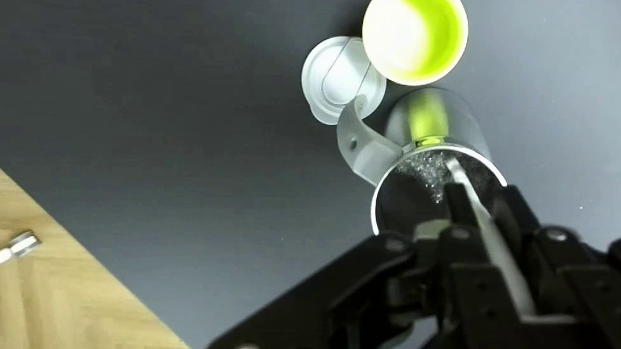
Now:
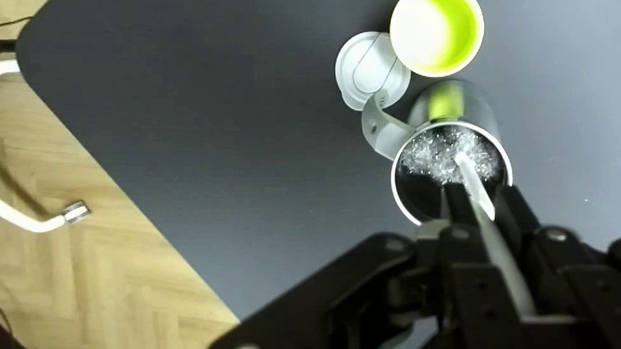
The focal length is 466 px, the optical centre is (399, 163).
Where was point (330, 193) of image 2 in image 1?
[303, 217]
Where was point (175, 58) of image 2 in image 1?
[116, 74]
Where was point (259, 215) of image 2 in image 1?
[224, 245]
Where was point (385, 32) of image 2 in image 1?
[356, 36]
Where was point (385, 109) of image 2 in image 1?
[364, 121]
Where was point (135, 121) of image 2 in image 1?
[74, 148]
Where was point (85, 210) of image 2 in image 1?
[34, 240]
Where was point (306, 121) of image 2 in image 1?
[271, 139]
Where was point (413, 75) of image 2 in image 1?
[389, 83]
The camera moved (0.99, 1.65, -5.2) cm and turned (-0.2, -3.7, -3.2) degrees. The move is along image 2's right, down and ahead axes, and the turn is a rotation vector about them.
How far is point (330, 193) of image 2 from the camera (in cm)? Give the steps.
Match in image 1: (303, 217)
Lens distortion: small
Without the rotation = (303, 217) rotated by (0.2, 3.7, 3.2) degrees = (331, 210)
Shift in y = 210 - 193 = 17 px
Pixels from centre = 210 - 163 = 47 px
Depth = (focal length * move down - pixels from centre * move ahead) / shift = (466 * 1.65 - 47 * (-5.2)) / 17 = (768.9 - (-244.4)) / 17 = 1013.3 / 17 = 59.6 cm
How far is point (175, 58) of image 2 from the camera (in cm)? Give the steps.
Match in image 1: (116, 74)
Lens distortion: small
Without the rotation = (116, 74) rotated by (0.2, 3.7, 3.2) degrees = (161, 61)
Shift in x = 161 - 175 = -14 px
Pixels from centre = 161 - 399 = -238 px
Depth = (focal length * move right - pixels from centre * move ahead) / shift = (466 * 0.99 - (-238) * (-5.2)) / (-14) = (461.34 - 1237.6) / (-14) = -776.26 / (-14) = 55.4 cm
